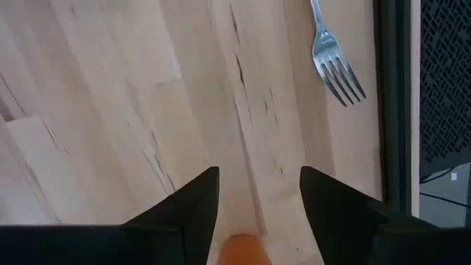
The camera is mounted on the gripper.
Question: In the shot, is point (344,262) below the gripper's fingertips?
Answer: yes

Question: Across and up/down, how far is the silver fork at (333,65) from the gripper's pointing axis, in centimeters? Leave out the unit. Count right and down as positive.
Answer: [7.9, -3.8]

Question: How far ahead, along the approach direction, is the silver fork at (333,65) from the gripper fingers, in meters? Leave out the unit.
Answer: 0.138

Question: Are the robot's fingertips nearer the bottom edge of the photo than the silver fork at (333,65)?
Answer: yes

